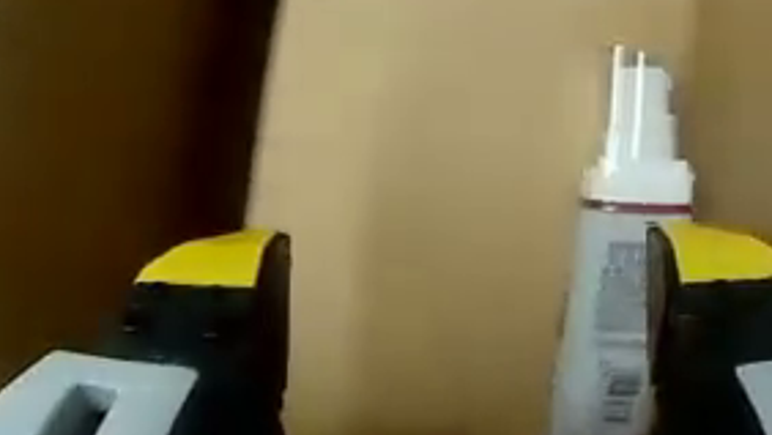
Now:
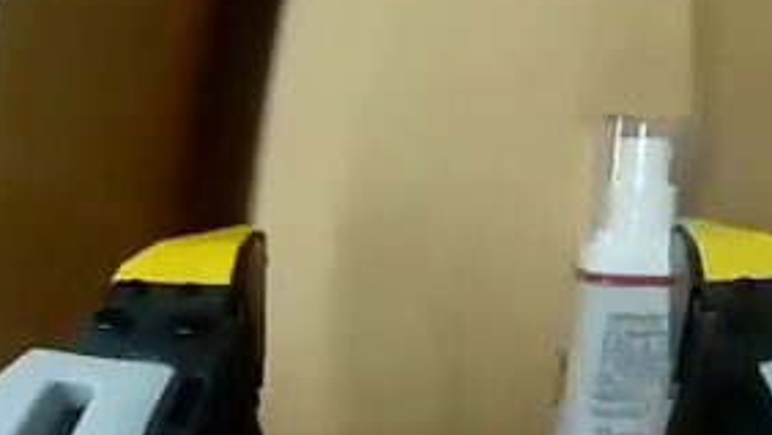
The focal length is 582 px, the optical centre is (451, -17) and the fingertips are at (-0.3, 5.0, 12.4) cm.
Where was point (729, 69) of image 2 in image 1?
[728, 19]
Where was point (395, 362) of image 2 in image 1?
[400, 293]
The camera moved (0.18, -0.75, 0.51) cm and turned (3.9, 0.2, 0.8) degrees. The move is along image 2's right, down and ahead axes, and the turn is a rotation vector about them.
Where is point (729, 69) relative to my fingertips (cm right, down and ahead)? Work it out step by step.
Match in image 1: (728, 19)
Lens distortion: too large to triangulate
Depth ≈ 13.5 cm
Right of the camera ≈ 7.1 cm
Down from the camera ≈ 2.2 cm
From the fingertips = (right, down, depth) - fingertips = (7.1, 2.2, 13.5) - (-0.3, 5.0, 12.4) = (7.4, -2.8, 1.1) cm
Would closing now pinch that exact spot? no
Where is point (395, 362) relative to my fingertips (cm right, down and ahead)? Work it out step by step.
Match in image 1: (400, 293)
Lens distortion: too large to triangulate
Depth ≈ 13.8 cm
Right of the camera ≈ -1.6 cm
Down from the camera ≈ 10.7 cm
From the fingertips = (right, down, depth) - fingertips = (-1.6, 10.7, 13.8) - (-0.3, 5.0, 12.4) = (-1.3, 5.7, 1.4) cm
Would closing now pinch that exact spot? no
